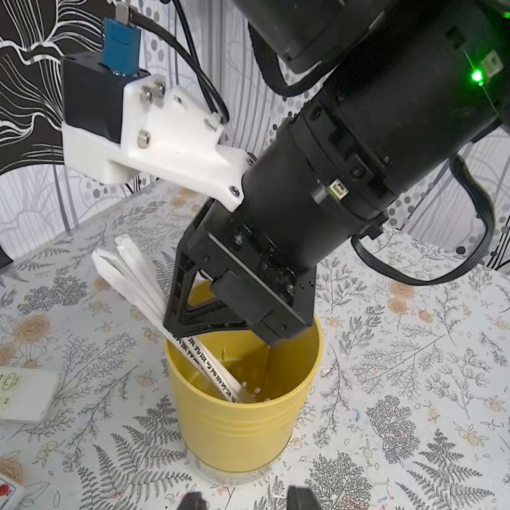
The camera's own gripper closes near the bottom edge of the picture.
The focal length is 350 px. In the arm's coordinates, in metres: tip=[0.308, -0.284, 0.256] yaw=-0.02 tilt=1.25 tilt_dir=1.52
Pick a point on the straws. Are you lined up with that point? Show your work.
Straws: pixel (138, 285)
Where the gripper would land if lowered vertically: below the picture
Offset right in the picture: about -0.061 m
Offset up in the picture: about 0.129 m
Picture right, in the arm's axes = (cos(yaw), sin(yaw)) = (cos(-0.02), sin(-0.02)) = (1.000, -0.020)
Picture up, in the arm's axes = (-sin(yaw), cos(yaw)) = (0.020, 1.000)
Move = offset right * picture right + offset up * picture up = -0.061 * (1.000, -0.020) + 0.129 * (0.020, 1.000) = (-0.058, 0.130) m
Goal = tip + move = (0.308, -0.284) + (-0.058, 0.130) = (0.250, -0.154) m
Length of the move = sqrt((-0.058)^2 + 0.130^2) = 0.142 m
Lined up (within 0.02 m)? 0.142 >= 0.02, so no
